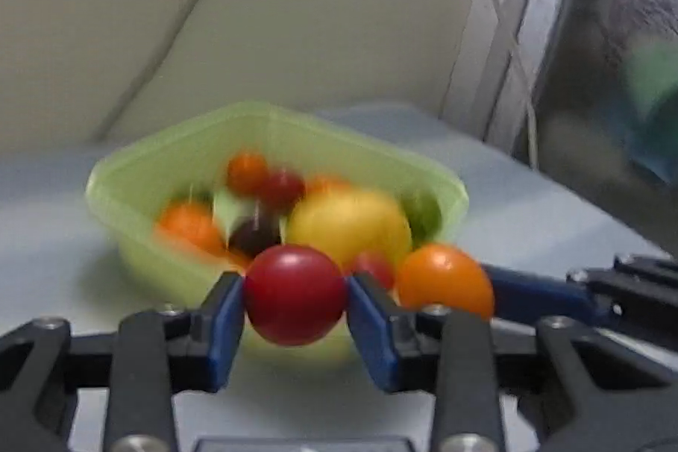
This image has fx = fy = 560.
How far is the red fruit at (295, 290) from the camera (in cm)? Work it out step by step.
Physical span ≈ 2.7 cm
Edge pixels: (293, 346), (298, 246)
Span in pixels = √((298 - 293)² + (346 - 246)²) = 100 px
Depth = focal length · physical span / span in pixels = 560 · 2.7 / 100 = 15.1 cm
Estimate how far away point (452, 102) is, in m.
0.652
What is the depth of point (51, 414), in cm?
7.1
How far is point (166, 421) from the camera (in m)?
0.066
